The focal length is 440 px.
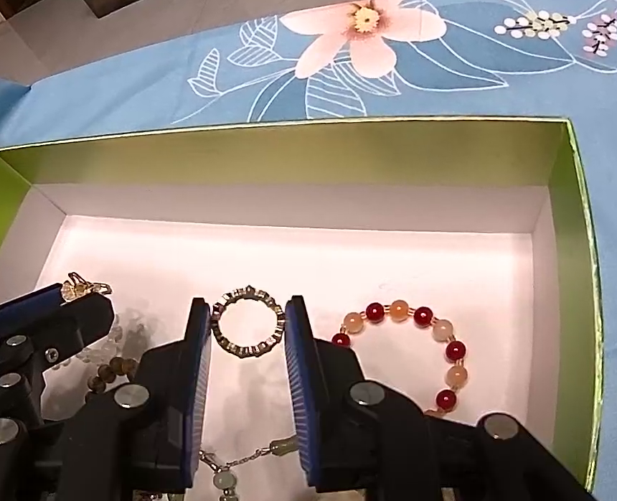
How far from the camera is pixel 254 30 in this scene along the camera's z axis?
28.8cm

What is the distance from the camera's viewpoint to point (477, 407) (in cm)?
15.4

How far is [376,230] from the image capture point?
0.198 m

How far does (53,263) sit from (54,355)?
0.439 ft

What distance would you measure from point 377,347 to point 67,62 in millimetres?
1566

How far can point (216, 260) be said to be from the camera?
214 mm

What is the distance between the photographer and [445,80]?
0.766ft

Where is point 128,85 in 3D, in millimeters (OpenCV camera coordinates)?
(-139, -127, 305)

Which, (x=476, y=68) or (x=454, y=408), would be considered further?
(x=476, y=68)

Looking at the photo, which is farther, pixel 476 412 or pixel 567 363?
pixel 476 412

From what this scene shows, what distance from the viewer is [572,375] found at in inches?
4.02

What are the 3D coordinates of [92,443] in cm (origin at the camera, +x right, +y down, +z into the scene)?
(-3.5, 3.4, 6.3)

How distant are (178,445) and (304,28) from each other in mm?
281

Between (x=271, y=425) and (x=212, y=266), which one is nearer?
(x=271, y=425)

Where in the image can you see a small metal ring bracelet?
(248, 321)

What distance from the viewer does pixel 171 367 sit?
9.1 centimetres

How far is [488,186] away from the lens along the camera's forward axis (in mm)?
153

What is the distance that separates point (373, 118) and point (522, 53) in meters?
0.164
